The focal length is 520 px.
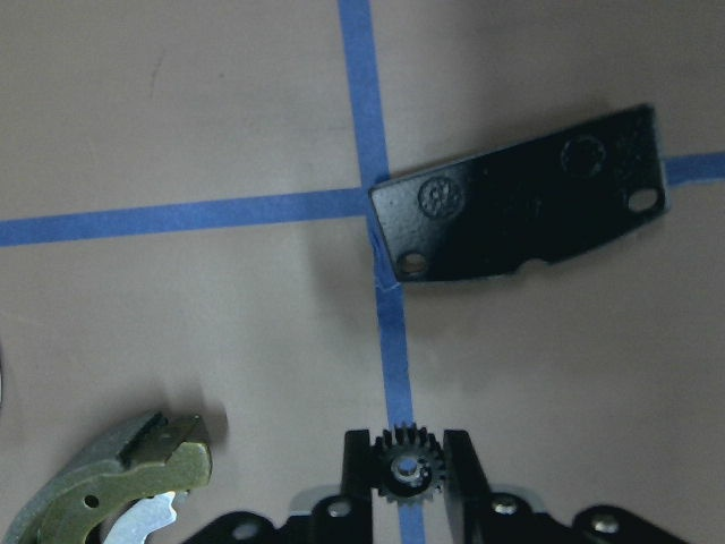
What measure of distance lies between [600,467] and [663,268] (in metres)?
0.079

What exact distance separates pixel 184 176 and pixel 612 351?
16.1cm

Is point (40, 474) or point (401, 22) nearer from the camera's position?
point (401, 22)

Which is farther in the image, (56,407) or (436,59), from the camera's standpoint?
(56,407)

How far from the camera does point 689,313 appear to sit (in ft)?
0.581

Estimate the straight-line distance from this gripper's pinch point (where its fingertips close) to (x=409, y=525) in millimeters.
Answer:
69

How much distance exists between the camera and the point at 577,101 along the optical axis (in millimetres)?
161

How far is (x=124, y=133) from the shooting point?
7.01 inches

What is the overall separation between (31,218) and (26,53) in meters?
0.056

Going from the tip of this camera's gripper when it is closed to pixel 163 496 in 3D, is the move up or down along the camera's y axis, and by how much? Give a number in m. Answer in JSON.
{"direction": "down", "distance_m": 0.030}

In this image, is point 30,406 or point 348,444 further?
point 30,406

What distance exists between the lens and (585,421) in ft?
0.631

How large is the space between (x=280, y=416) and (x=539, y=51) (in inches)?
6.18

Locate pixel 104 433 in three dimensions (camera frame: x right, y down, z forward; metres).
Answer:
(-0.106, 0.065, 0.210)

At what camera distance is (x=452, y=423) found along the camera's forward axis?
7.78 inches

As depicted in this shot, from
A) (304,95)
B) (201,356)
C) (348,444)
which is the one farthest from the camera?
(201,356)

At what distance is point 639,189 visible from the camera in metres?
0.159

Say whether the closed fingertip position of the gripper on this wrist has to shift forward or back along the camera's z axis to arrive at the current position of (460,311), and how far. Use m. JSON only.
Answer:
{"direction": "forward", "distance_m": 0.024}

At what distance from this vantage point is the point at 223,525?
0.345ft

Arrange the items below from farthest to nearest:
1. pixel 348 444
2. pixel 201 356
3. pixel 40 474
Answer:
pixel 40 474 → pixel 201 356 → pixel 348 444

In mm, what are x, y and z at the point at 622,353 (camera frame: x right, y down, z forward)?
(89, 29, 183)

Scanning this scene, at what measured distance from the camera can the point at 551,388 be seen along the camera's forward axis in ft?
0.623

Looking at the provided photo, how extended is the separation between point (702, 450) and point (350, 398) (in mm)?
131

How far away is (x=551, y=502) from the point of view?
20.4 cm

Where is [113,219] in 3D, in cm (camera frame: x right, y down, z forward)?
(-9.1, -1.9, 18.7)

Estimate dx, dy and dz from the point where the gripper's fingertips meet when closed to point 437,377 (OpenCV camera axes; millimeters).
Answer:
(14, -19, 33)

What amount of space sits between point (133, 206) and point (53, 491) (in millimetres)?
108
